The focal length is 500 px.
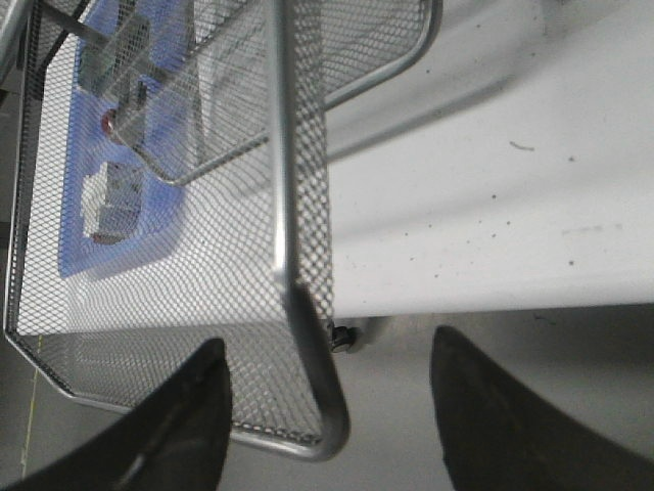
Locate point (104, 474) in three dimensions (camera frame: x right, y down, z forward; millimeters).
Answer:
(-28, 30, 64)

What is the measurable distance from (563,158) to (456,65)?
7.0cm

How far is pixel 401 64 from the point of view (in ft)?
0.637

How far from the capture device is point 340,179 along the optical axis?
279mm

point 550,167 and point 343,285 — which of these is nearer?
point 550,167

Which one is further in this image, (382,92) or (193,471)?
(382,92)

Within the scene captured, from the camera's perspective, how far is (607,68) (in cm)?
18.2

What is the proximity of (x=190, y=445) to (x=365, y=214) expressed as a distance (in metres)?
0.189

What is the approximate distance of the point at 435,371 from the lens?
10.8 centimetres

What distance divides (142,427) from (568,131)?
17.7 cm

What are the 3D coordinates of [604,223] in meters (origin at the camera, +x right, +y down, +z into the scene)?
(0.097, -0.004, 0.176)

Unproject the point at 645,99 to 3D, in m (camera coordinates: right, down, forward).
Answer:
(0.109, -0.045, 0.171)

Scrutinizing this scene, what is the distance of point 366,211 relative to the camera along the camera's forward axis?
0.262 m

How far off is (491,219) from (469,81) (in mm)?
64

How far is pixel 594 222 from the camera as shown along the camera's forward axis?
17.9cm

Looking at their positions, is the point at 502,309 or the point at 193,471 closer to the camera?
the point at 193,471

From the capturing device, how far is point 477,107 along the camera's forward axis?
21.9cm

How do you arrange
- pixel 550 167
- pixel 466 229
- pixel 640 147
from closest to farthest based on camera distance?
pixel 640 147 < pixel 550 167 < pixel 466 229

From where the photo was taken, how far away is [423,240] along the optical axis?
0.232 m

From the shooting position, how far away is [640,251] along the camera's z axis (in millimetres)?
168

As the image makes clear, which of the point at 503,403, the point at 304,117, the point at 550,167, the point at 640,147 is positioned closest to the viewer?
the point at 503,403

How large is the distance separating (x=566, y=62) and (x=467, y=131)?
4.6 centimetres
